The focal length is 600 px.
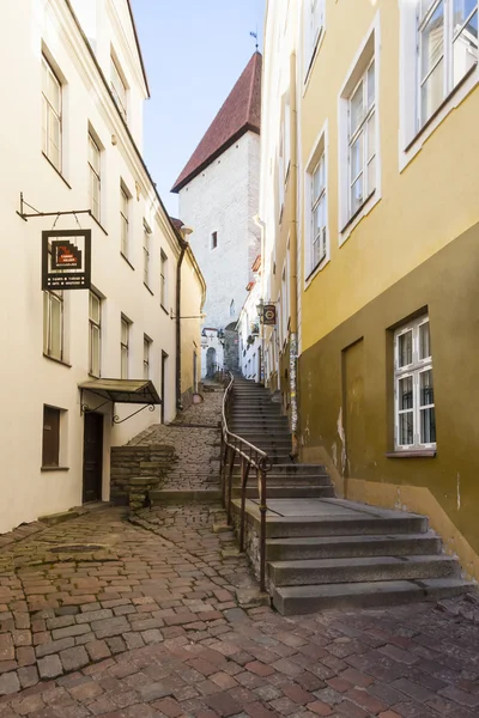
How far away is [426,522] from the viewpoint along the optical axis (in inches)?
212

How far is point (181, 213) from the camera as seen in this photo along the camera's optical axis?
48531 mm

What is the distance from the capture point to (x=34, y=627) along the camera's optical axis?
4.02 metres

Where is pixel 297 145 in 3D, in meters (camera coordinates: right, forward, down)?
(1.10, 11.44, -4.06)

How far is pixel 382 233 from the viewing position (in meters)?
6.57

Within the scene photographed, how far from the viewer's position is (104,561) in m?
5.78

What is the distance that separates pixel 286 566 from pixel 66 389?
5775 millimetres

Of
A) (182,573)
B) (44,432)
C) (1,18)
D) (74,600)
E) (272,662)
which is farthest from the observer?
(44,432)

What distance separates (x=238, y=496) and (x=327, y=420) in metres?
1.73

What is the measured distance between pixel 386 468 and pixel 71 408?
5391 millimetres

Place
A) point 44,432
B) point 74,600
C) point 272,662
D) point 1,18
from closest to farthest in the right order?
1. point 272,662
2. point 74,600
3. point 1,18
4. point 44,432

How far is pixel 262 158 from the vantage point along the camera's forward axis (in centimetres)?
2281

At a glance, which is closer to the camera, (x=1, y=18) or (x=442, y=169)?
(x=442, y=169)

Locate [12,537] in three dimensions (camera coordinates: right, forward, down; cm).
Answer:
(-263, 698, 207)

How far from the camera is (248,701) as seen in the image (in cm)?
306

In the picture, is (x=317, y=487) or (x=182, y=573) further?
(x=317, y=487)

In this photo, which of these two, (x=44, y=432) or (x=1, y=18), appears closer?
(x=1, y=18)

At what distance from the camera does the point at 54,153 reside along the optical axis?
9.62 meters

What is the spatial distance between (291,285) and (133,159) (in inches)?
210

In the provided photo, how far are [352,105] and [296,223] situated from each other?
3.25 meters

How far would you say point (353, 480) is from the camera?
24.5ft

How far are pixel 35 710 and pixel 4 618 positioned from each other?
129 centimetres

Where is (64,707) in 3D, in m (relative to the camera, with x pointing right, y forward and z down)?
(-0.88, 3.03, 1.75)
